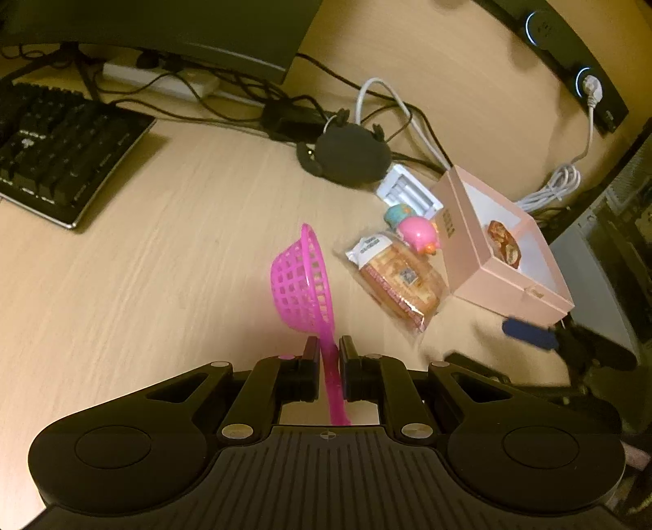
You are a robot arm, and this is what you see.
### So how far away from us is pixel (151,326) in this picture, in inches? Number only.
6.6

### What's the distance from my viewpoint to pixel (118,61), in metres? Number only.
0.282

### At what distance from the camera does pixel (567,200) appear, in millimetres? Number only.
460

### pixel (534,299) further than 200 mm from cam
yes

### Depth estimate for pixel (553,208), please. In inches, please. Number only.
18.7

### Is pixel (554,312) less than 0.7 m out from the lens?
yes

